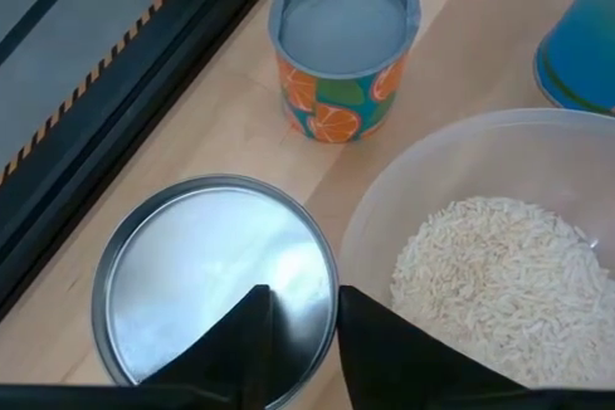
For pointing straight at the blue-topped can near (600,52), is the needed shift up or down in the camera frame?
up

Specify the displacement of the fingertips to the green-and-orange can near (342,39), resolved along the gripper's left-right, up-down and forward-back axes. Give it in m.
right: 0.023 m, up: 0.073 m, forward: 0.096 m

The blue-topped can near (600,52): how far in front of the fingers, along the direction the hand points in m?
0.099 m

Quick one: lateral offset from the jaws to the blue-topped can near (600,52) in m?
right: 0.139 m

